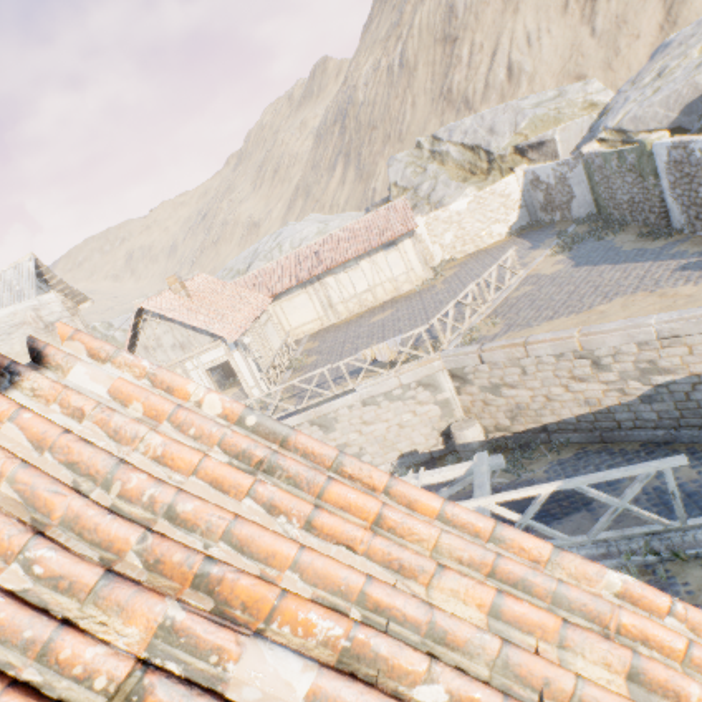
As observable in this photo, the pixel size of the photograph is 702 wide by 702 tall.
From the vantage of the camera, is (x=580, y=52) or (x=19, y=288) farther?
(x=580, y=52)

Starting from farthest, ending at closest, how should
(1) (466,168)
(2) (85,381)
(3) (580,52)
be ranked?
(3) (580,52)
(1) (466,168)
(2) (85,381)

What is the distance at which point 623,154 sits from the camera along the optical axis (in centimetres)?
2166

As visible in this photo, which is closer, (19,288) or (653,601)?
(653,601)

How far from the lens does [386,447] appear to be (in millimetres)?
18968

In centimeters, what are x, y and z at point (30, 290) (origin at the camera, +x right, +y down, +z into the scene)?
(-1421, -266, 2200)

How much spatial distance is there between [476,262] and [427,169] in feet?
36.4

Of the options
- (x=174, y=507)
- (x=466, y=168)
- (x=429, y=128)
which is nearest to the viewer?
(x=174, y=507)

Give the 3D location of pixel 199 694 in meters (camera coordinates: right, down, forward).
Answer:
(-0.34, 0.77, 1.09)

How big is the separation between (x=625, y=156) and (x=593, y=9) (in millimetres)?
37049

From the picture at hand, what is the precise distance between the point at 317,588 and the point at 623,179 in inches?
961

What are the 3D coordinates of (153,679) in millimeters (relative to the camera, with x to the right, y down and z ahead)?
(-442, 734, 1081)

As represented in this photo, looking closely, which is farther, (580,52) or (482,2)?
(482,2)

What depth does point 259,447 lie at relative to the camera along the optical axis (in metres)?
1.93

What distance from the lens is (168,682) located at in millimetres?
1087

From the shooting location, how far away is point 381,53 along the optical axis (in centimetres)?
7833

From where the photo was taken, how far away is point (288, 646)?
4.35ft

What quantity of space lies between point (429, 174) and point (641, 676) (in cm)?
3775

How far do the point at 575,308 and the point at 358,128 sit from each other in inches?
2595

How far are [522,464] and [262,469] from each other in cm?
1551

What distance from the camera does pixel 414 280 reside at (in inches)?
1181

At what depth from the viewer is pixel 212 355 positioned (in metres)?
22.1

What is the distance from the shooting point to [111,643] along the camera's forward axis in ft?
3.77
